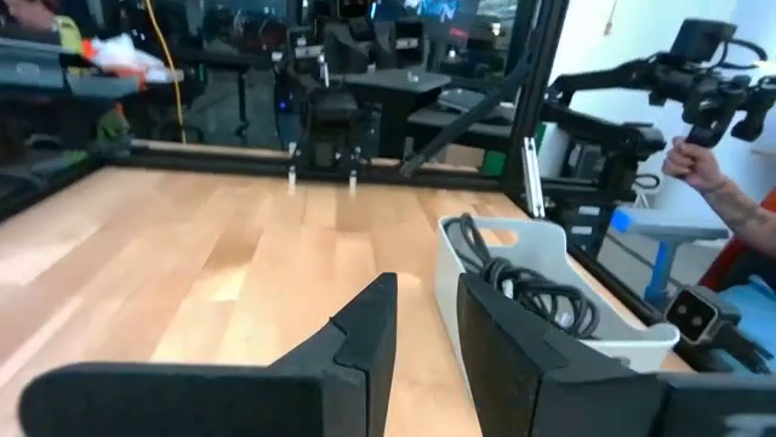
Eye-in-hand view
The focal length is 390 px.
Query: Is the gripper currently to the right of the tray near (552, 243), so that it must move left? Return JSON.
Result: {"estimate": false}
